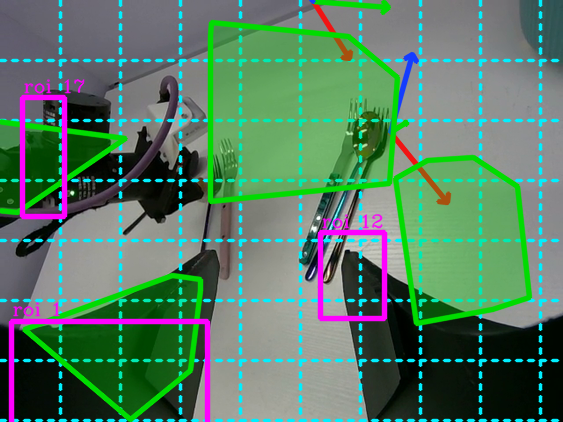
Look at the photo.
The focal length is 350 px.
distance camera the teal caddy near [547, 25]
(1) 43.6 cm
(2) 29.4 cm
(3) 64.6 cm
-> (2)
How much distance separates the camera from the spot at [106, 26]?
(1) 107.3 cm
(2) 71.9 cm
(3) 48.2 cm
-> (2)
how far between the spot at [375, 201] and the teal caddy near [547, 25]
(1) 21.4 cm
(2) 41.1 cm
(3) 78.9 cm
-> (1)
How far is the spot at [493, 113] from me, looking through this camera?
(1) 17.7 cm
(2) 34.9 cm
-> (2)
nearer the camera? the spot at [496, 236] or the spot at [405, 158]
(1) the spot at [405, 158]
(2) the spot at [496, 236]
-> (2)
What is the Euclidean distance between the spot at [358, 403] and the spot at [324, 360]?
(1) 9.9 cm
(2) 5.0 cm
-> (2)
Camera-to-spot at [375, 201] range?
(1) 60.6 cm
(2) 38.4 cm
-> (2)
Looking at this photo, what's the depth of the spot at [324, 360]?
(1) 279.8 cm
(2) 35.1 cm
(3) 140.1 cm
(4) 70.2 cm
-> (2)
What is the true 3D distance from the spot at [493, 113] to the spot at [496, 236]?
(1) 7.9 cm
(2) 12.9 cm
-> (2)
